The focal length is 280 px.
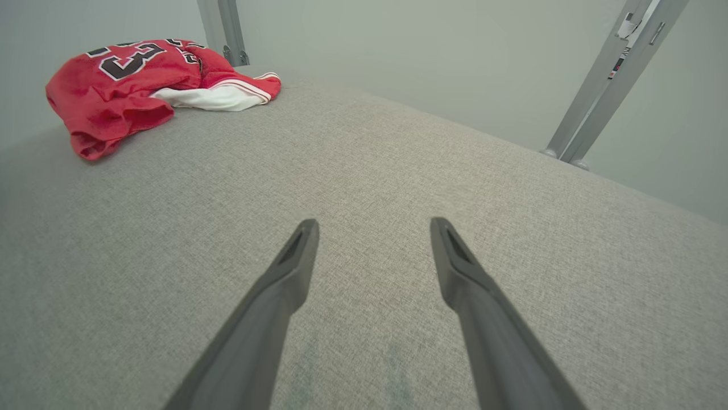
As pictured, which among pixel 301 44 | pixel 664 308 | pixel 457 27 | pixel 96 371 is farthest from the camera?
pixel 301 44

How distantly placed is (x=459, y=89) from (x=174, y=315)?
669mm

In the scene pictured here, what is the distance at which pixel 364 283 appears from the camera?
193mm

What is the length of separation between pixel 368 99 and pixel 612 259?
1.140ft

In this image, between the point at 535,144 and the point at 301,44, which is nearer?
the point at 535,144

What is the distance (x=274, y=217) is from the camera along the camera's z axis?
23.1 cm

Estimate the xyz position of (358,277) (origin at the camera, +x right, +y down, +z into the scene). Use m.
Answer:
(-0.004, 0.051, 0.196)

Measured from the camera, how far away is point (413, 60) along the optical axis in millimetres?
663

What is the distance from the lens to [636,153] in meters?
0.527

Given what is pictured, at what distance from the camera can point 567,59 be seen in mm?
507

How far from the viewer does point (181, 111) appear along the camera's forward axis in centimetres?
35.6

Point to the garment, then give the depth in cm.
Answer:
(131, 85), 33.1 cm

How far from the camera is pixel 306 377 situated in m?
0.155

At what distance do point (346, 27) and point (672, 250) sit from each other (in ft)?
2.455

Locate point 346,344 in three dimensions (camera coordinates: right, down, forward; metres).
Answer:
(-0.010, 0.084, 0.166)

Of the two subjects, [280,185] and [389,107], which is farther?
[389,107]

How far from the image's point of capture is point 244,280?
0.634ft

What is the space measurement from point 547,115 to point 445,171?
0.443m
